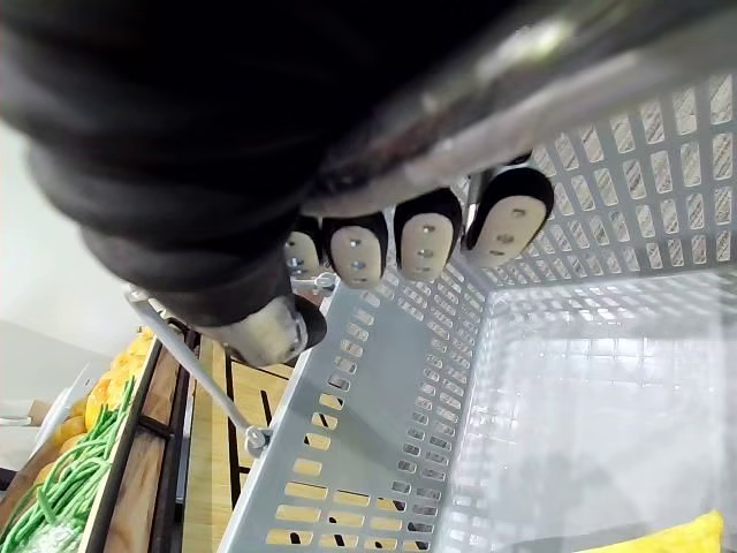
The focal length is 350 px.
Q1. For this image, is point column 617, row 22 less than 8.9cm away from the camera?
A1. yes

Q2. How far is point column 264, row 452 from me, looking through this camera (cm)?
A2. 18.3cm

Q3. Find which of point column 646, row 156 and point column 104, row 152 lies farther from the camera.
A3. point column 646, row 156

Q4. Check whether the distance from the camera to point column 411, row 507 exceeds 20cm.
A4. yes

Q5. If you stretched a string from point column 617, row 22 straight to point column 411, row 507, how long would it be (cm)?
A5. 29.4cm

